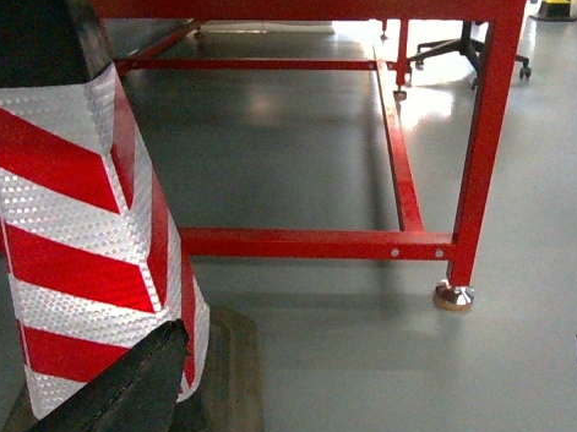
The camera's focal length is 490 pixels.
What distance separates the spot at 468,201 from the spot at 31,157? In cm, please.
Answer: 64.9 centimetres.
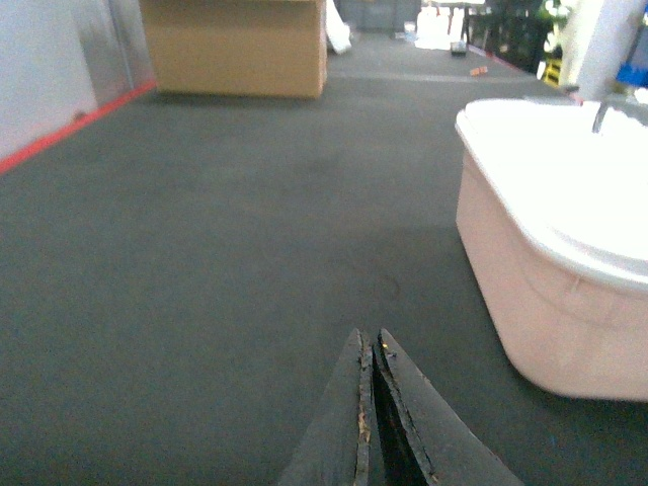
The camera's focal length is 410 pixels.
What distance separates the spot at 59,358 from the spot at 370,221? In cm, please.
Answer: 38.0 centimetres.
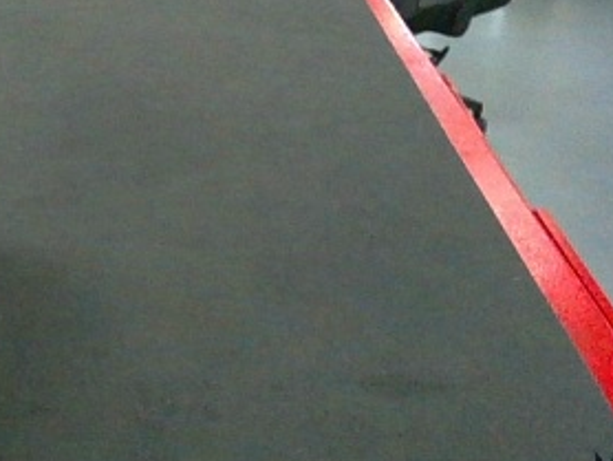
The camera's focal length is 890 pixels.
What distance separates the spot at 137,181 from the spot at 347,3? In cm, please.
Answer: 51.8 centimetres.
